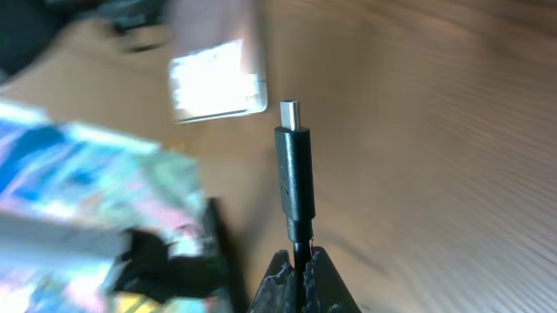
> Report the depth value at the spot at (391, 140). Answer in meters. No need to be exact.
0.29 meters
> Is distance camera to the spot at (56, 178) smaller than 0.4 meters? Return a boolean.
false
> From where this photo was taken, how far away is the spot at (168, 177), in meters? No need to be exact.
1.07 meters
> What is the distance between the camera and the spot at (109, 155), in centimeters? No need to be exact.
99 centimeters
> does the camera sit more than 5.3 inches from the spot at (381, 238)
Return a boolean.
true
